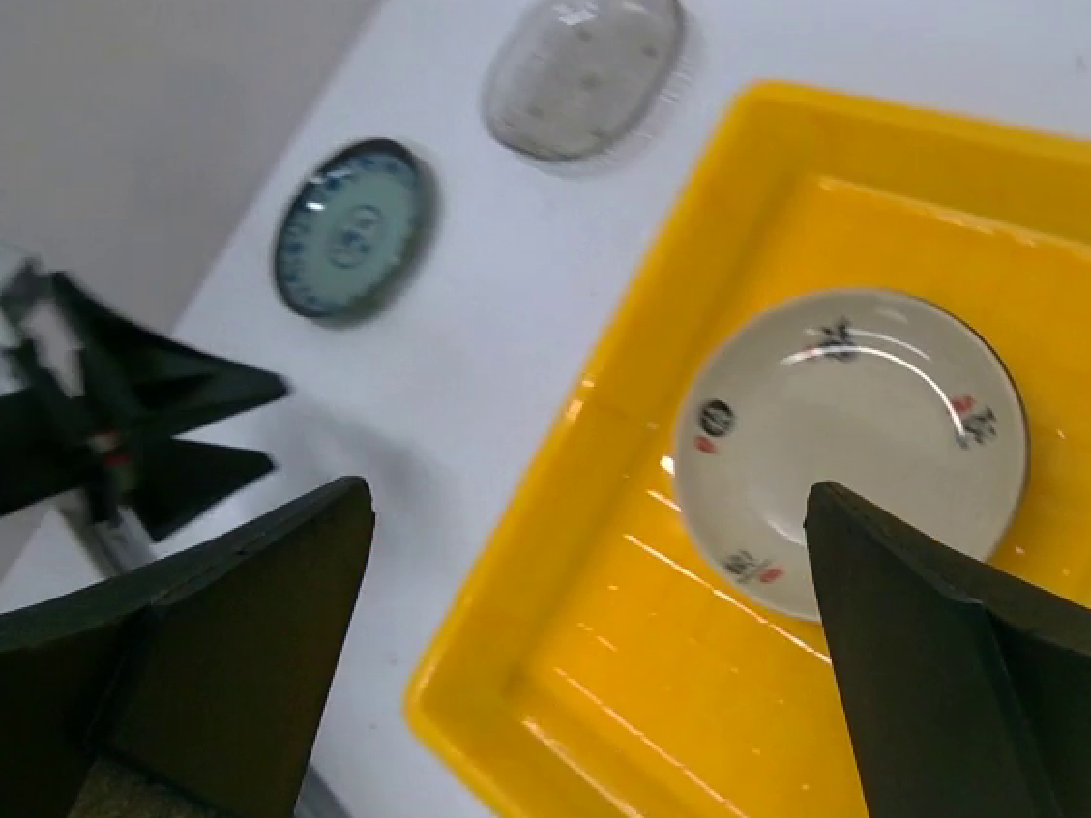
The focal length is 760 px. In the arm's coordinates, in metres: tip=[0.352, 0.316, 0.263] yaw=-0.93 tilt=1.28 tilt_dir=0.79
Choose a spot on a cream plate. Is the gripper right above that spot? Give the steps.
Cream plate: at (850, 447)
Where the gripper would land: (841, 612)
Offset right in the picture: about 0.014 m
Offset up in the picture: about 0.073 m
Picture right, in the arm's axes = (cos(yaw), sin(yaw)) = (cos(-0.93), sin(-0.93)) = (0.598, -0.802)
Picture up, in the arm's axes = (-sin(yaw), cos(yaw)) = (0.802, 0.598)
Move = offset right * picture right + offset up * picture up = 0.014 * (0.598, -0.802) + 0.073 * (0.802, 0.598) = (0.067, 0.032) m
Target = tip + move = (0.352, 0.316) + (0.067, 0.032) = (0.419, 0.348) m
Distance to move = sqrt(0.067^2 + 0.032^2) = 0.074 m
Lined up (within 0.02 m)? 0.074 >= 0.02, so no
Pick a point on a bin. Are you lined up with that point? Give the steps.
Bin: at (753, 714)
Where the gripper would land: (841, 612)
Offset right in the picture: about -0.044 m
Offset up in the picture: about -0.044 m
Picture right, in the arm's axes = (cos(yaw), sin(yaw)) = (cos(-0.93), sin(-0.93)) = (0.598, -0.802)
Picture up, in the arm's axes = (-sin(yaw), cos(yaw)) = (0.802, 0.598)
Move = offset right * picture right + offset up * picture up = -0.044 * (0.598, -0.802) + (-0.044) * (0.802, 0.598) = (-0.062, 0.009) m
Target = tip + move = (0.352, 0.316) + (-0.062, 0.009) = (0.290, 0.325) m
Distance to move = sqrt((-0.062)^2 + 0.009^2) = 0.063 m
Lined up (within 0.02 m)? 0.063 >= 0.02, so no
